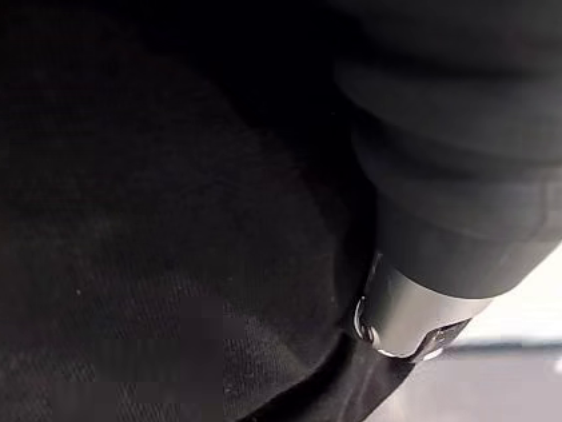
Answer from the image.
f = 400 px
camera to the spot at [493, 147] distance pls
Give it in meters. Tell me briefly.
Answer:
The spot at [493, 147] sits 0.063 meters from the camera.
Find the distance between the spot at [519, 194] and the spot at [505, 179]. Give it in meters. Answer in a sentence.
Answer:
In the real scene, the spot at [519, 194] and the spot at [505, 179] are separated by 0.004 meters, point to point.
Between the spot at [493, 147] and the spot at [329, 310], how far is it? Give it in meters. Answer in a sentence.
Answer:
Measured point to point, the spot at [329, 310] and the spot at [493, 147] are 0.040 meters apart.
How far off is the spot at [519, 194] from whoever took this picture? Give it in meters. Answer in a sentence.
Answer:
The distance from the camera to the spot at [519, 194] is 0.068 meters.
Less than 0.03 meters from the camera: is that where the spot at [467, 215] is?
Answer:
No
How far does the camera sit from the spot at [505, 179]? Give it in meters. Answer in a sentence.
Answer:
The spot at [505, 179] has a depth from the camera of 0.067 meters.
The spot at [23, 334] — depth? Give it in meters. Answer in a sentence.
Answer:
The picture puts the spot at [23, 334] at a depth of 0.070 meters.
